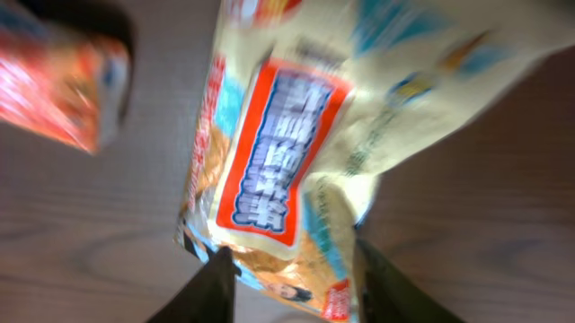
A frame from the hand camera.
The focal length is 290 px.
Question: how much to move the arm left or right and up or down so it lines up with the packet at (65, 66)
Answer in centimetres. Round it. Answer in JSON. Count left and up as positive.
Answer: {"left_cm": 9, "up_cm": 6}

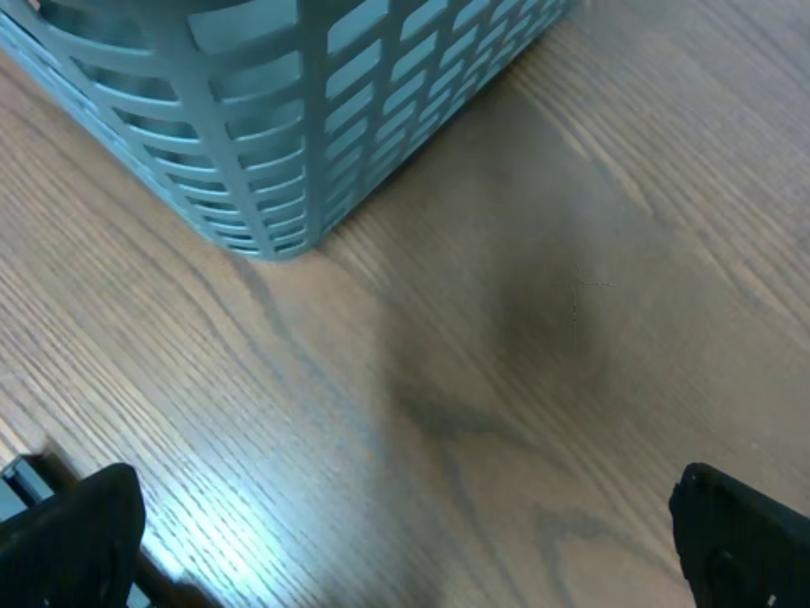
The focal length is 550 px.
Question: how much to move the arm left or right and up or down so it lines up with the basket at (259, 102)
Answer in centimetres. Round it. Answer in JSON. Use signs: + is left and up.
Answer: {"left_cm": 4, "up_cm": 5}

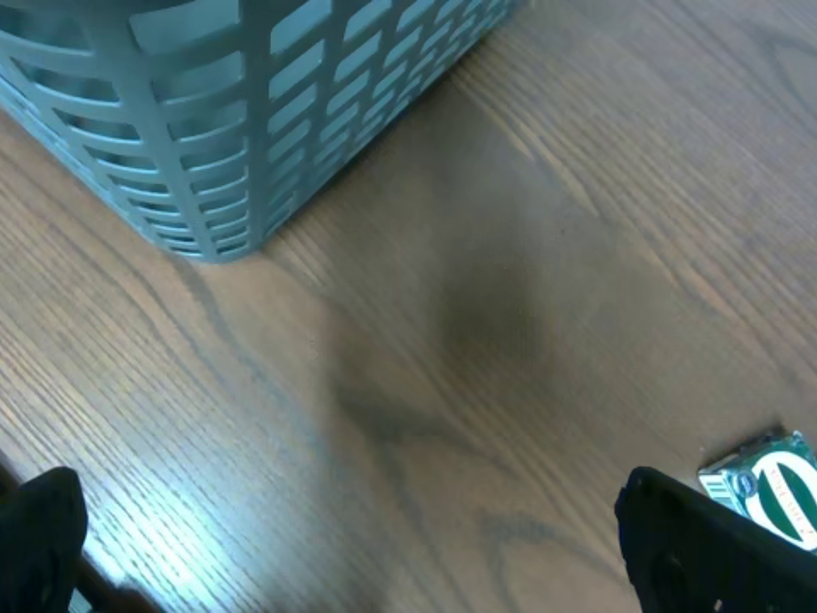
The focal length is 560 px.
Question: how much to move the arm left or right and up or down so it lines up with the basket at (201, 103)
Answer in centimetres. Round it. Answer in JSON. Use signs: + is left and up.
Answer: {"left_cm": 4, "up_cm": 5}

